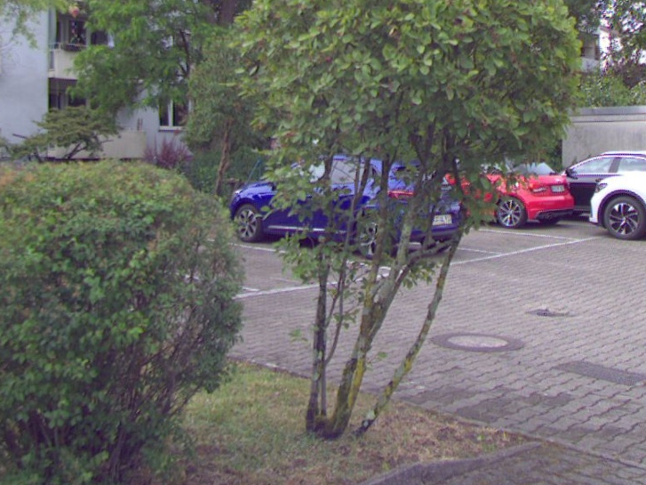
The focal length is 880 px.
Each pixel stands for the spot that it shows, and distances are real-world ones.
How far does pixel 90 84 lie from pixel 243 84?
18.8m

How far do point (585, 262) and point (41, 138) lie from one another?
789 inches

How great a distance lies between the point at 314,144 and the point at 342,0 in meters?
0.79

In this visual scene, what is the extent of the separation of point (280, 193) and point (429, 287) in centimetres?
601

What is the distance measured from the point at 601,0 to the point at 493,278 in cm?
4167

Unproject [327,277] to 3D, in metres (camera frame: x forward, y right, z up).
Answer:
(10.71, 0.04, -0.39)

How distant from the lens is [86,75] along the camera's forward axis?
81.8 feet

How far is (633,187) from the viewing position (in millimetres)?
15204

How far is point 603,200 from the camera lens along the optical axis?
51.4 ft

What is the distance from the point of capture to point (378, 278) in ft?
35.4

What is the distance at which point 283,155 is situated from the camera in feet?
15.8

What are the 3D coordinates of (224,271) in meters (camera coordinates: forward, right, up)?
(11.12, -1.24, -0.34)

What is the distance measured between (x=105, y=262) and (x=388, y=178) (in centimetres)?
750

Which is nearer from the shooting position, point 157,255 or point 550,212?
point 157,255

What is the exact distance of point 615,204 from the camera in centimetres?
1550

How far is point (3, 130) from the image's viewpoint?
30100 mm

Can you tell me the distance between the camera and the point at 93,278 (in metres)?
10.1

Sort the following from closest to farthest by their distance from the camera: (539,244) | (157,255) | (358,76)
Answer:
1. (358,76)
2. (157,255)
3. (539,244)

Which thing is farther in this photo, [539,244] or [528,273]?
[539,244]

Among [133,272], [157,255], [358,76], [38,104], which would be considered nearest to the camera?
[358,76]

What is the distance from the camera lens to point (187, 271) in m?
10.9

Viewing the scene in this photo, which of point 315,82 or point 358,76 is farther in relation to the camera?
point 358,76

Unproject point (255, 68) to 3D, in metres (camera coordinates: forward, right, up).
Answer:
(4.70, -0.37, 0.91)
